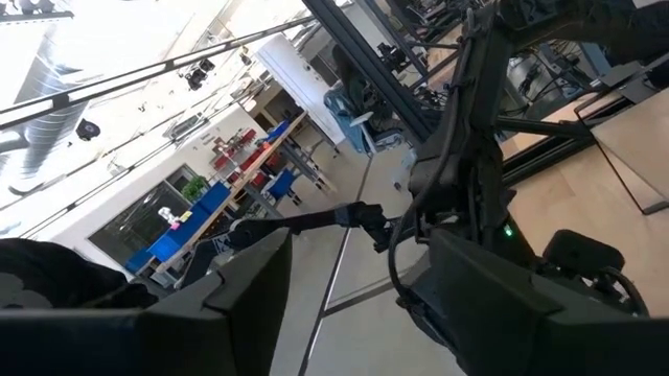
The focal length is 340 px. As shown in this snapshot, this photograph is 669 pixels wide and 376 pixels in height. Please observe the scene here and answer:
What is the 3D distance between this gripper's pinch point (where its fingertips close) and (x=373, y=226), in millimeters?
731

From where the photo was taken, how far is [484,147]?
30.1 cm

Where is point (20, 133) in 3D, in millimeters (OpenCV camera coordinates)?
(-2774, -467, 2989)

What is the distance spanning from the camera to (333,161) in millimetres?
5792

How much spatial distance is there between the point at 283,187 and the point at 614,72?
15.022 ft

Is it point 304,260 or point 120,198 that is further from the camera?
point 120,198

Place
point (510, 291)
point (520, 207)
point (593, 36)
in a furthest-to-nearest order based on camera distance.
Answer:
point (520, 207), point (593, 36), point (510, 291)

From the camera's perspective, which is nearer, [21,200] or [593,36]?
[593,36]

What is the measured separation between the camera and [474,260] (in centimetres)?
8.0

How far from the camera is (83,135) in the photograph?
13.773 feet

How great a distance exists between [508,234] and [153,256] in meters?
3.911

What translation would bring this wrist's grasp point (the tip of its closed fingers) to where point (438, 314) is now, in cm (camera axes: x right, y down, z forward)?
(7.7, 8.8, 17.1)

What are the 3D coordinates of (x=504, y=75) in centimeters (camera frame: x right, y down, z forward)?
(17.1, -11.0, 33.5)

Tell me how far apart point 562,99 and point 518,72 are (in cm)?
91.5

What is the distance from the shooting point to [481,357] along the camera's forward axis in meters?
0.078

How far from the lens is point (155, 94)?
4638 millimetres

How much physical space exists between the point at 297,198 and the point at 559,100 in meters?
3.946

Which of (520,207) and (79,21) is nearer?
(520,207)

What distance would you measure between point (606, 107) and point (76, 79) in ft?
11.380

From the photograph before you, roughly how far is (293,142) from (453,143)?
5.057 meters

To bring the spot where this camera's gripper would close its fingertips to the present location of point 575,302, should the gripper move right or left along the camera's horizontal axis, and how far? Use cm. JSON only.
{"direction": "right", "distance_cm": 3.4}

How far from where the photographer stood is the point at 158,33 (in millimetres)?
3320

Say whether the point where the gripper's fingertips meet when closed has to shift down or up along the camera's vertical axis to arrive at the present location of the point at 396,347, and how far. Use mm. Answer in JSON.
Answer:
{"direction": "down", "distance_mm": 823}

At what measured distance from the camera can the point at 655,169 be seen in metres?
0.305

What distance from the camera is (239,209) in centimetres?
445.1

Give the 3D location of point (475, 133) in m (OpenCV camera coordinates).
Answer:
(0.127, -0.047, 0.302)

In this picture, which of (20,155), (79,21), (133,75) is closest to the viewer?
(79,21)
